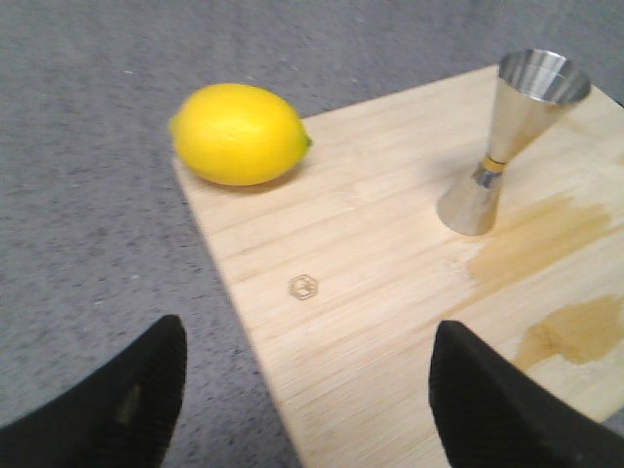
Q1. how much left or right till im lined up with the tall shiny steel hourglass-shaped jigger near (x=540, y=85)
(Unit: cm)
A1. Should be 12.5 cm right.

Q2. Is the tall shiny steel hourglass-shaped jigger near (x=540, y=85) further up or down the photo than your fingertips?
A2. The tall shiny steel hourglass-shaped jigger near (x=540, y=85) is further up in the photo.

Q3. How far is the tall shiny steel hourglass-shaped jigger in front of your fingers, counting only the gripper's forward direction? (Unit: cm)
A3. About 17.0 cm along the axis.

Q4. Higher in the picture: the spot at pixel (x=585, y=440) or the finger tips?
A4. In the picture, the finger tips appear higher than the spot at pixel (x=585, y=440).

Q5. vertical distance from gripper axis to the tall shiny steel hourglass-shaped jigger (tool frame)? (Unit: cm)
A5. Looks like 4.5 cm up.

